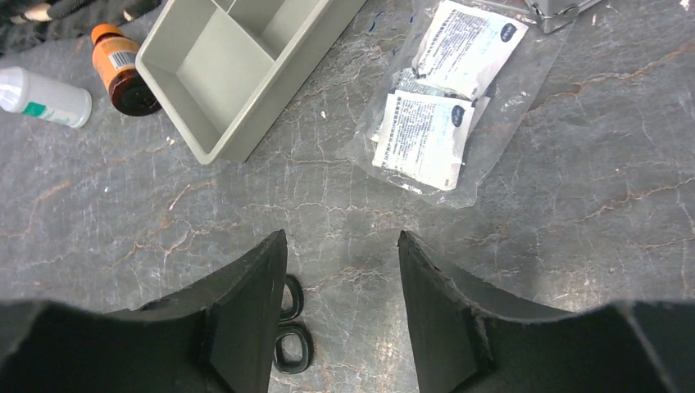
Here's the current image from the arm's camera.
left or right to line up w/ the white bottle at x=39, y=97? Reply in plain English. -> The white bottle at x=39, y=97? left.
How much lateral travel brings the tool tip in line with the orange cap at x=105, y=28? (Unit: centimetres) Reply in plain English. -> For the orange cap at x=105, y=28: 22.9 centimeters to the left.
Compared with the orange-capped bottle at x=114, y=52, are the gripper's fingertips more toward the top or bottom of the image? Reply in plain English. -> The gripper's fingertips are closer to the bottom edge than the orange-capped bottle at x=114, y=52.
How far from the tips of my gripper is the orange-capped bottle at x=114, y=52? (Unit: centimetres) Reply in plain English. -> I estimate 29.3 centimeters.
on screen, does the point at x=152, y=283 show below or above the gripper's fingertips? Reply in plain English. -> The point at x=152, y=283 appears below the gripper's fingertips in the image.
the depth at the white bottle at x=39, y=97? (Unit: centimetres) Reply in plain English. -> Close to 35.4 centimeters.
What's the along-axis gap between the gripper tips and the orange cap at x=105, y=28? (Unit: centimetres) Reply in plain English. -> 25.8 centimeters along the approach axis.
